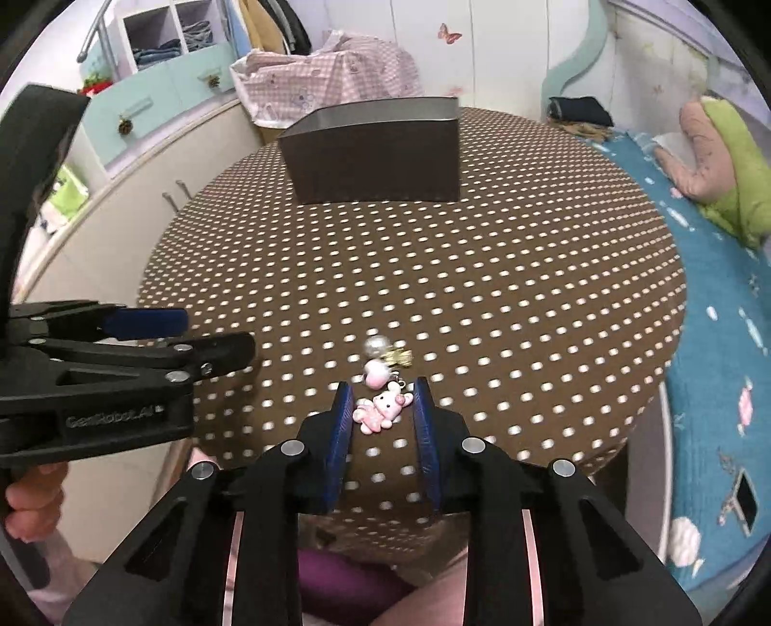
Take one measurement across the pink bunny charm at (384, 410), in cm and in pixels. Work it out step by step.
Real span ≈ 1.3 cm
Edge pixels: (376, 396), (392, 423)
Span in the image = √((392 − 376)² + (423 − 396)²) = 31 px
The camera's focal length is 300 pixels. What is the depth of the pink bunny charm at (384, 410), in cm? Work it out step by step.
Distance = focal length × real span ÷ span in the image = 300 × 1.3 ÷ 31 = 12.6 cm
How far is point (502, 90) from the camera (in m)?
1.131
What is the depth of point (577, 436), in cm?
10.1
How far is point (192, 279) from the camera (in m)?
0.211
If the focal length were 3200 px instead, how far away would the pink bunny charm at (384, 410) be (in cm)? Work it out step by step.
Distance = focal length × real span ÷ span in the image = 3200 × 1.3 ÷ 31 = 134.2 cm
